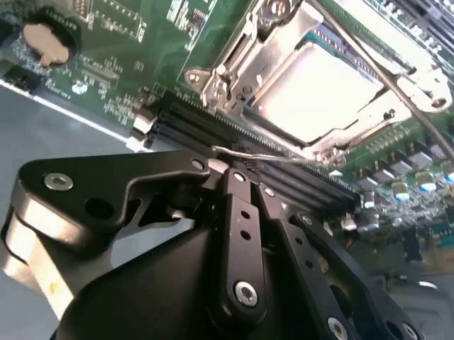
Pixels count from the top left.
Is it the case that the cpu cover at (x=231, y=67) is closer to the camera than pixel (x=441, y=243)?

yep

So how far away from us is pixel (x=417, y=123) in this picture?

The camera is 13.1 cm from pixel (x=417, y=123).

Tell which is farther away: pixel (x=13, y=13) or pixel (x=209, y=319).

Probably pixel (x=13, y=13).

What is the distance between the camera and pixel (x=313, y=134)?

The camera is 14.1 cm from pixel (x=313, y=134).

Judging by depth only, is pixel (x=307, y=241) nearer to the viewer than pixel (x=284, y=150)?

yep

